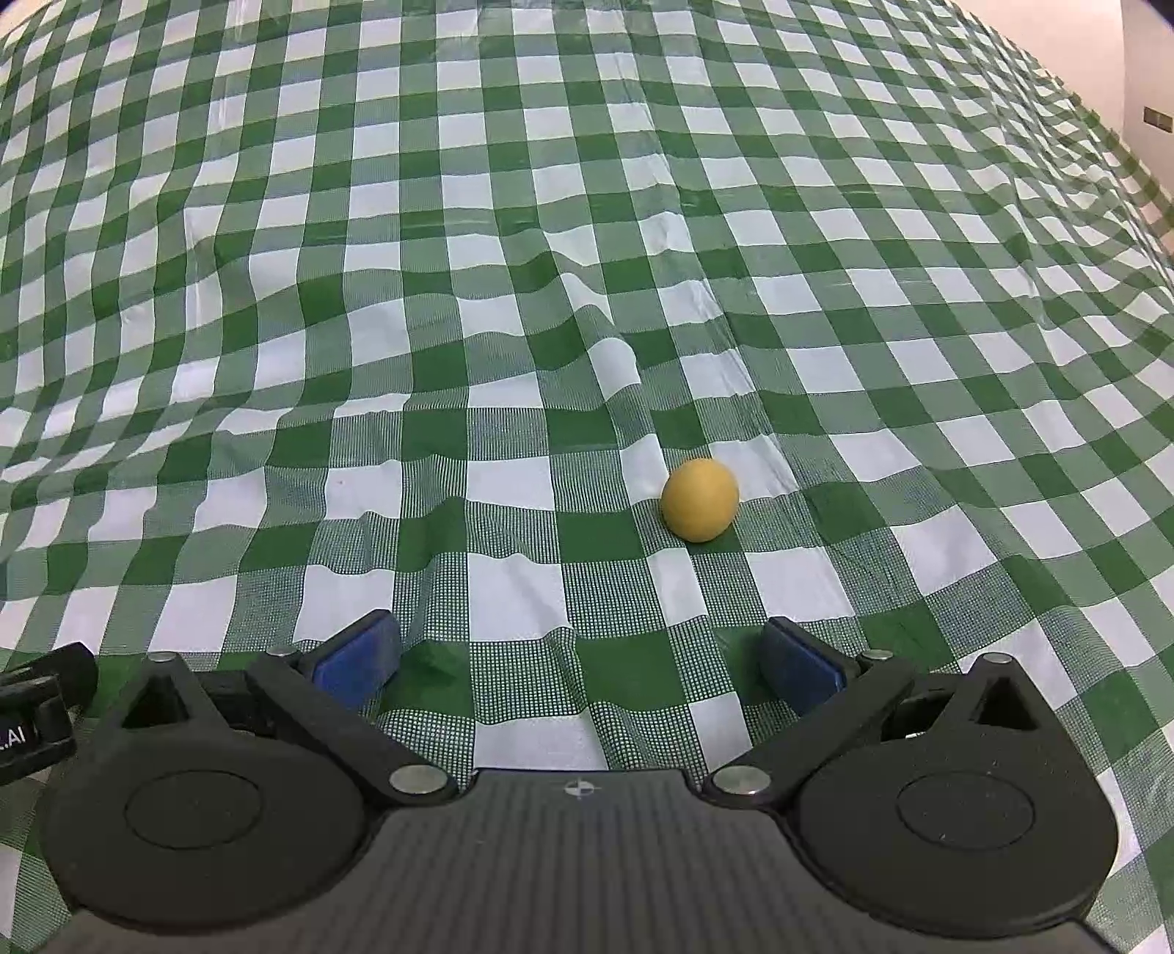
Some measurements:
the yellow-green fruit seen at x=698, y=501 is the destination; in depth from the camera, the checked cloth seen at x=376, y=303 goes closer
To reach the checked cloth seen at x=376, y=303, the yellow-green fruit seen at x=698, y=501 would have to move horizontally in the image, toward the left.
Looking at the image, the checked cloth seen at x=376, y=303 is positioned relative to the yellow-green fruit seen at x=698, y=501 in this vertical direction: up.
